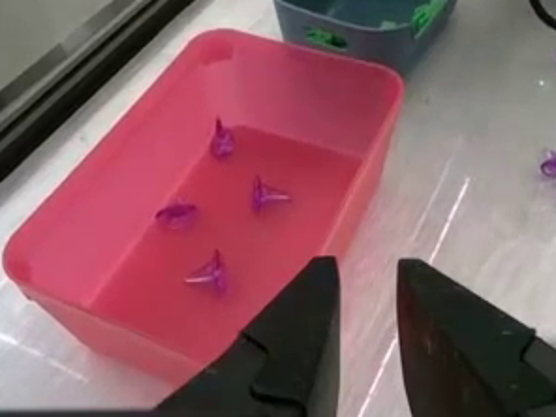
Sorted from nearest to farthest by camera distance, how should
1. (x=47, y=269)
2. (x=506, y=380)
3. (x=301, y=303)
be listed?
(x=506, y=380) → (x=301, y=303) → (x=47, y=269)

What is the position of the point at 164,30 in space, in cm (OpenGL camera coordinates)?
(-8.7, 13.6, -46.6)

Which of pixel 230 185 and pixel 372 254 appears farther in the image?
pixel 230 185

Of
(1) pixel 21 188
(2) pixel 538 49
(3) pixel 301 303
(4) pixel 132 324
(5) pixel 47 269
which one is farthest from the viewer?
(2) pixel 538 49

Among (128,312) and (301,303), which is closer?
(301,303)

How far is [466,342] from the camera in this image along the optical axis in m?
0.073

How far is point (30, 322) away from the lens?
31.7cm

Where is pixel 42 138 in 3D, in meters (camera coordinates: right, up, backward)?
(-0.151, 0.046, -0.398)

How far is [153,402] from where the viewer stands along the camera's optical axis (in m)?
0.285

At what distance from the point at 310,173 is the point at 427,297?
0.277 metres

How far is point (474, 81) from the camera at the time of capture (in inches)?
15.98

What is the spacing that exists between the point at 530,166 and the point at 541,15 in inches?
5.80

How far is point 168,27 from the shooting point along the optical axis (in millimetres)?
469

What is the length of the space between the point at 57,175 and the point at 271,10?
0.689ft

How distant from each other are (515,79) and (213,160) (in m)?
0.212

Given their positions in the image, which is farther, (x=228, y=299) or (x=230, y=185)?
(x=230, y=185)

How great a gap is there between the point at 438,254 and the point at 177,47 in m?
0.251

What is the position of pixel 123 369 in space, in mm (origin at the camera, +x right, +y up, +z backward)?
(-73, -76, -297)

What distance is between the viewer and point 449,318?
0.261 feet

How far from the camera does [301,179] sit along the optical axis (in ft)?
1.180

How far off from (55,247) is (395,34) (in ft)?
0.730

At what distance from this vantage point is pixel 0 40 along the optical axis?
1.948m

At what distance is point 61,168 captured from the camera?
0.383m
